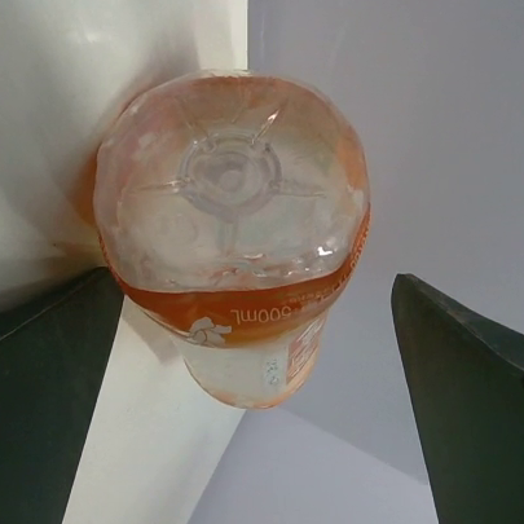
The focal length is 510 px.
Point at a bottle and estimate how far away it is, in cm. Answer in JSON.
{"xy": [234, 202], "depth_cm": 10.7}
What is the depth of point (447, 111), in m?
0.163
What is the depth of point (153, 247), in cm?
10.4
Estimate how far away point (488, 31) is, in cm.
13.5
